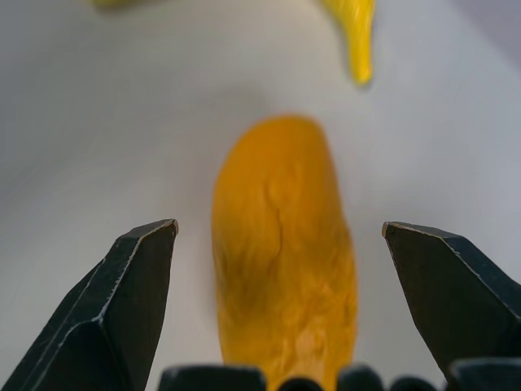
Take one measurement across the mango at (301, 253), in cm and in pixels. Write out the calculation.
Actual size ≈ 5.0 cm
Edge pixels: (213, 259), (353, 250)
Size in pixels = √((353 - 213)² + (259 - 250)²) = 140 px
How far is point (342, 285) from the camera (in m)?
0.108
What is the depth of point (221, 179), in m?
0.117
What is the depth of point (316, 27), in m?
0.174
